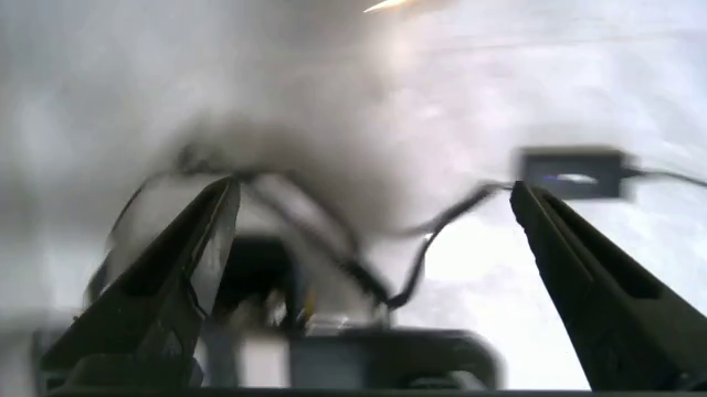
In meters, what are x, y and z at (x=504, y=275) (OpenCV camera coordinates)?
(0.350, 0.177, 0.830)

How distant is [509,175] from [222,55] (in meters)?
0.685

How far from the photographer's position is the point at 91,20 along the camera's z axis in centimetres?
82.5

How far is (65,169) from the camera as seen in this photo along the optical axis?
0.897 metres

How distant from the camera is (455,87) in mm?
748

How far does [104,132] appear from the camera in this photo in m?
0.869

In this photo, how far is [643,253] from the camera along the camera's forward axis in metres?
0.796

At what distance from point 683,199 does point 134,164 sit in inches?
49.10

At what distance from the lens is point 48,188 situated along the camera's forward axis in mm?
914

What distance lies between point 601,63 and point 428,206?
1.482 ft

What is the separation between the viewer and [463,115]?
2.480 ft

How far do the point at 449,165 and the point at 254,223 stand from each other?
1.402ft

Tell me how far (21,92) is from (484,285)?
47.16 inches

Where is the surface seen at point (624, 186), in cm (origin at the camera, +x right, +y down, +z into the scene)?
(58.2, -2.5, 76.4)

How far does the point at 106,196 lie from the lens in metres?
0.898

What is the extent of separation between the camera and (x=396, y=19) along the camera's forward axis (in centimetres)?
73.8

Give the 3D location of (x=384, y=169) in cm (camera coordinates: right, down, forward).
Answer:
(7.2, -6.5, 80.3)

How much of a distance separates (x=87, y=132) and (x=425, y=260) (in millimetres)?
876
